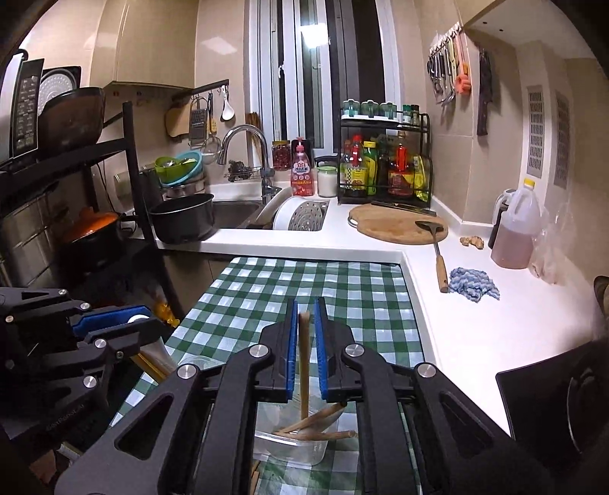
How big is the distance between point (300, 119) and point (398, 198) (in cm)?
64.4

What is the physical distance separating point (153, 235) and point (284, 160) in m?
0.705

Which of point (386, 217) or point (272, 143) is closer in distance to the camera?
point (386, 217)

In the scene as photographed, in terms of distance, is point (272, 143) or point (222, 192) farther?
point (222, 192)

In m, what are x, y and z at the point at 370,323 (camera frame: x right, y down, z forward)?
(0.129, 0.146, 0.429)

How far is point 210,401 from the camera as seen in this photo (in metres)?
0.064

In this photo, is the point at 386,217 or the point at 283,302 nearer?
the point at 283,302

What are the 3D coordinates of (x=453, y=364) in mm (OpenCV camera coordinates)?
(220, 169, 261)

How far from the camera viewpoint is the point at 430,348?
30.6cm

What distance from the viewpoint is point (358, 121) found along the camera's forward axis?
842 millimetres

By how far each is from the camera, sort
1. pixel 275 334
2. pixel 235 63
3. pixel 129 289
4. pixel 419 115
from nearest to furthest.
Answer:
pixel 275 334
pixel 129 289
pixel 419 115
pixel 235 63

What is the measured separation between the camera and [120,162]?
0.800 m

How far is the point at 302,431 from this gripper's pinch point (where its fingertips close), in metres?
0.103

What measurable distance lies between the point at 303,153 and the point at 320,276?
0.663 meters

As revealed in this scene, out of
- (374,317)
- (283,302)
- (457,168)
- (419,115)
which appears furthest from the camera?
(419,115)

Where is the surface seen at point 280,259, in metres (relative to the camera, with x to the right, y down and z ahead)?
(-0.067, 0.030, 0.660)

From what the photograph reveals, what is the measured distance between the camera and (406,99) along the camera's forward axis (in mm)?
857

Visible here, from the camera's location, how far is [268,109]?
1.101 m

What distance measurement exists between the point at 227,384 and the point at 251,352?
0.055 feet

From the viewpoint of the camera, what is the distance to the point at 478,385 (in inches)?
8.49

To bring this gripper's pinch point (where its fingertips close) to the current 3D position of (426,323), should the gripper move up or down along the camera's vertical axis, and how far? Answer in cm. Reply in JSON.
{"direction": "down", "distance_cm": 9.0}

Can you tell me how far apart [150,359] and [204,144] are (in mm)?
1260

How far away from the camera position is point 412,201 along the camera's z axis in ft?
2.903

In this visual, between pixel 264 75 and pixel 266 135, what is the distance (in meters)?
0.362

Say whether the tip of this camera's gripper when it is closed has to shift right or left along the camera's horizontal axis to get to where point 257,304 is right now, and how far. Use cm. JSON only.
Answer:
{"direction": "left", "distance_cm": 10.4}

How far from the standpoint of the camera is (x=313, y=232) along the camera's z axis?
0.707 m

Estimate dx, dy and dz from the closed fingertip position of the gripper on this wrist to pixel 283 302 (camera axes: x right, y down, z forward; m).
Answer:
(-0.047, 0.078, 0.370)
